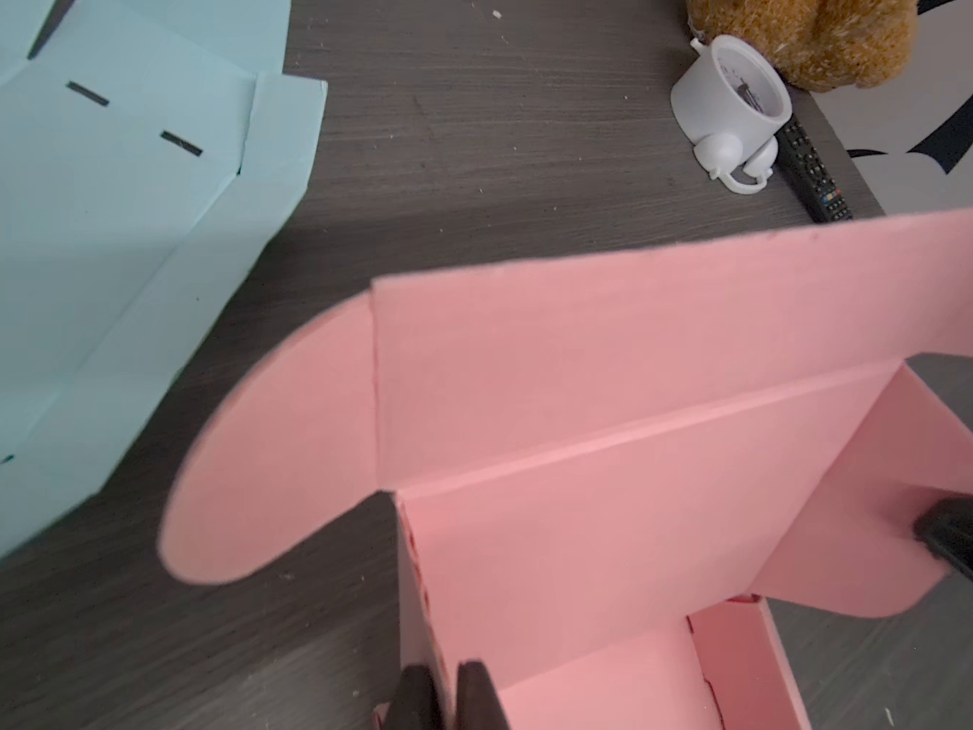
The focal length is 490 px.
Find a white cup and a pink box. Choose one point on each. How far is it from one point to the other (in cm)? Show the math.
White cup: pixel (730, 98), depth ≈ 38.2 cm
Pink box: pixel (652, 437), depth ≈ 10.8 cm
Offset across the image ≈ 30.1 cm
Depth offset = 38.2 − 10.8 = 27.4 cm
Straight-line distance = √(offset across the image² + depth offset²) = √(30.1² + 27.4²) = 40.7 cm
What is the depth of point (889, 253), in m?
0.091
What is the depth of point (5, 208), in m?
0.193
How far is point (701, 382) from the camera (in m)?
0.100
